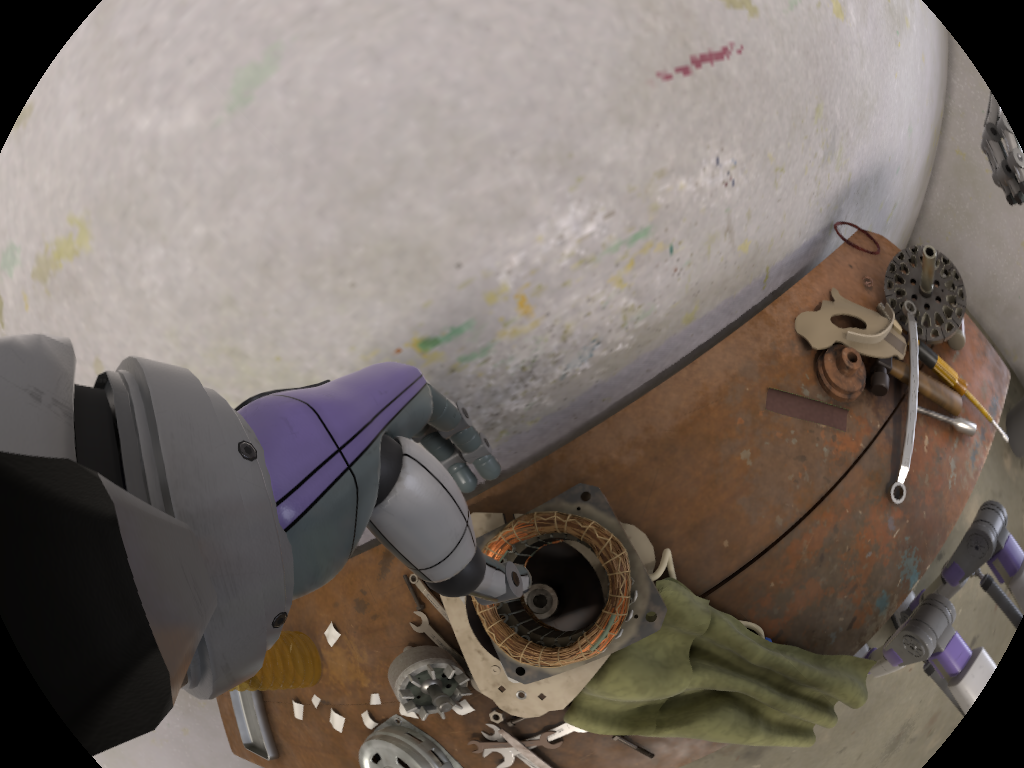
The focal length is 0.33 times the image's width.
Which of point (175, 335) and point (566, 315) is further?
point (566, 315)

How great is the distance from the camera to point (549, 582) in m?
0.259

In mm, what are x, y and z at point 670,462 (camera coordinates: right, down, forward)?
(143, 71, 277)

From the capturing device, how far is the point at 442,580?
0.092m

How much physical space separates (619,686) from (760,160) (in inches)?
17.26

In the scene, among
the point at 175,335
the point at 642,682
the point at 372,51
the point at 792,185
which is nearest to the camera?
the point at 372,51

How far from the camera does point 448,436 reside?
177mm

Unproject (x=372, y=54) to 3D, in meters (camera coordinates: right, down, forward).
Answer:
(-0.061, -0.143, 0.088)

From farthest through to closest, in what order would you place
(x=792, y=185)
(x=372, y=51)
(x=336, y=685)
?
1. (x=336, y=685)
2. (x=792, y=185)
3. (x=372, y=51)

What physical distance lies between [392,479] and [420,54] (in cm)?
17.2

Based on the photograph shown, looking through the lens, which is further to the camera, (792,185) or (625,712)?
(792,185)

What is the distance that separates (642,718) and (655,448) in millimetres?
244

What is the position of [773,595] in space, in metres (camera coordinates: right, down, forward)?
(0.214, 0.173, 0.179)

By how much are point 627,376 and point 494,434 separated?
0.515 feet

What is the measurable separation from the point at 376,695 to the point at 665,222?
54.8cm

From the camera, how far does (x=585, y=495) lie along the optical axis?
8.80 inches

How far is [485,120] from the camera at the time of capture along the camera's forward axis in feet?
0.432

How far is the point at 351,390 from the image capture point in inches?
3.37

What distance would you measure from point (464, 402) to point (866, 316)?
433 mm

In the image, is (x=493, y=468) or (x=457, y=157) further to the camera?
(x=493, y=468)

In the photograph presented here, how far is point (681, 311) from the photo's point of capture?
0.309 meters

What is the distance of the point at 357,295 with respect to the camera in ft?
0.578

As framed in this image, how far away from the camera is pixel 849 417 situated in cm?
21.0
